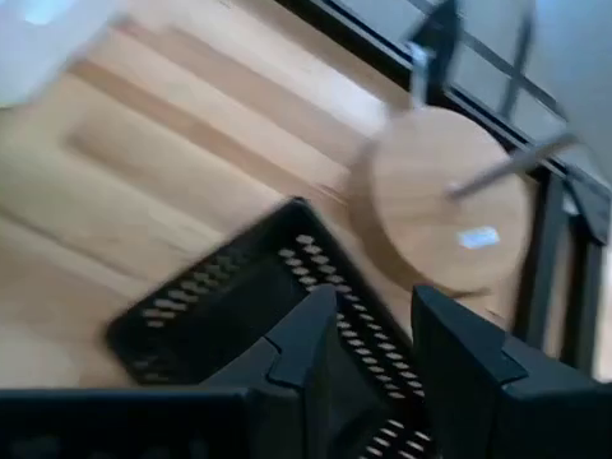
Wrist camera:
The camera sees the black basket @ <230, 318> at a depth of 24.7 centimeters.
The distance between the lens and pixel <361, 281> is 22.2 centimeters.
The actual distance between the black basket @ <230, 318> and pixel <54, 24> is close to 20.0 centimeters.
